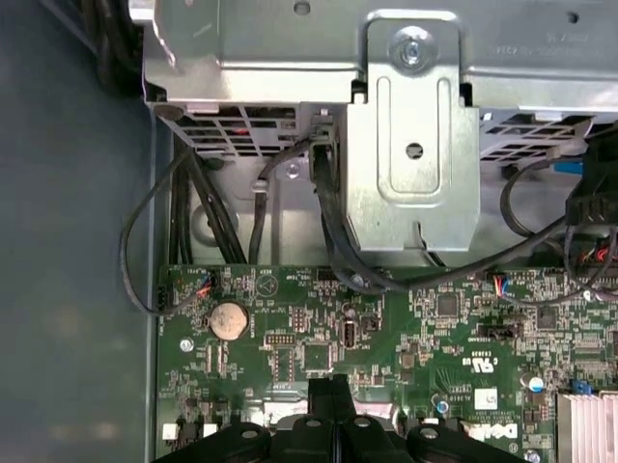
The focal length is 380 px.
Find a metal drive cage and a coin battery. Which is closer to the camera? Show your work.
Metal drive cage: at (415, 145), depth ≈ 13.8 cm
Coin battery: at (229, 316), depth ≈ 20.7 cm
Depths: 13.8 < 20.7
Closer to the camera: metal drive cage
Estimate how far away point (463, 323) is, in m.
0.217
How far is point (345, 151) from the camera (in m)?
0.140
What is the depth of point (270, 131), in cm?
17.5
